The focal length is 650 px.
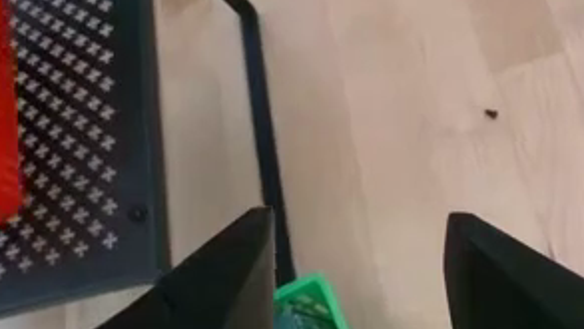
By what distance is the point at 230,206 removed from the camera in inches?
17.51

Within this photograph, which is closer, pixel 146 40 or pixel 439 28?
pixel 146 40

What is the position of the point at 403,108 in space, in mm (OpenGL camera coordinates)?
(72, 37, -417)

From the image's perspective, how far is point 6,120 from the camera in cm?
29.8

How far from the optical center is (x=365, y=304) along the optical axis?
15.26 inches

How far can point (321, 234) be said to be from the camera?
413mm

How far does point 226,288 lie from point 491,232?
43mm

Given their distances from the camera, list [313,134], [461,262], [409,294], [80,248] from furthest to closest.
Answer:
1. [313,134]
2. [409,294]
3. [80,248]
4. [461,262]

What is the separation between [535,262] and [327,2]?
400 mm

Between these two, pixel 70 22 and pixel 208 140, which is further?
pixel 208 140

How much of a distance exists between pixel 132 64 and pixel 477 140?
8.34 inches

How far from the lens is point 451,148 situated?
39.6 cm

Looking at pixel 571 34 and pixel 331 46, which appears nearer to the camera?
pixel 571 34

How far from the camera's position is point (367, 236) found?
0.40 metres

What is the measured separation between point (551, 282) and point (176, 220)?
395 mm

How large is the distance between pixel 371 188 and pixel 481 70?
10.1 cm

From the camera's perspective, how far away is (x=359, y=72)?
0.44 meters

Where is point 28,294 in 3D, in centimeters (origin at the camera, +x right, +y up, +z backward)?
(-11.3, -5.5, -28.0)

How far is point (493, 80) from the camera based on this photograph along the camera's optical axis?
39.9cm

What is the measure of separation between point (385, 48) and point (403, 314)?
0.17 meters

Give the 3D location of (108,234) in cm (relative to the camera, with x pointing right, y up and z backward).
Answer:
(-7.7, -2.9, -27.3)

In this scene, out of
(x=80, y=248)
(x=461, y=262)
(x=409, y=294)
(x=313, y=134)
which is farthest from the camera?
(x=313, y=134)

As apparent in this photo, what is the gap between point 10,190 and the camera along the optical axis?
0.29 m
